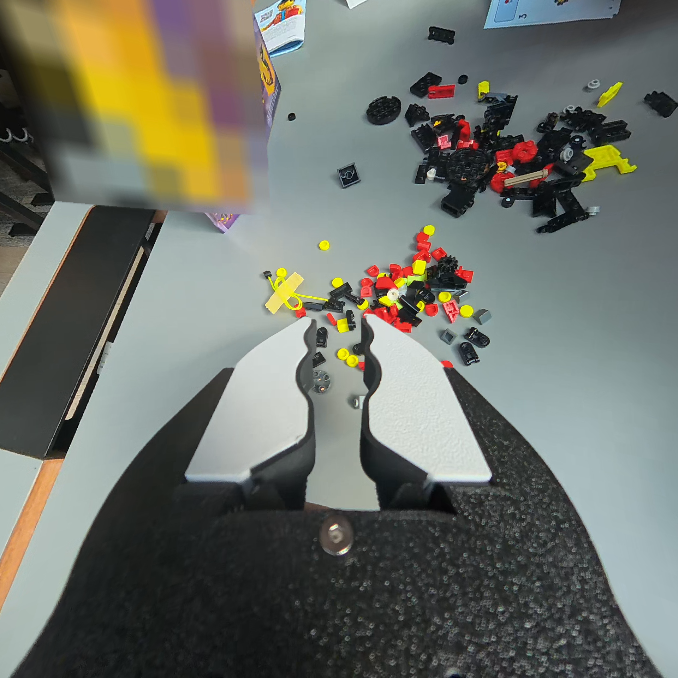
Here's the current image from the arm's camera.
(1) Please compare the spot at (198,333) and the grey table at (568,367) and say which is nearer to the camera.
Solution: The grey table at (568,367)
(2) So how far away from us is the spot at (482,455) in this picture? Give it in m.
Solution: ~0.067m
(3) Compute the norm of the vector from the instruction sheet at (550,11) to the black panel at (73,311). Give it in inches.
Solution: ~20.6in
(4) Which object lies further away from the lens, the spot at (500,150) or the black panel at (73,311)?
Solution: The black panel at (73,311)
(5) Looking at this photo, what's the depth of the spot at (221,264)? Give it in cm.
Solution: ~25.1cm
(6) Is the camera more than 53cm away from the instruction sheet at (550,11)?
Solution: No
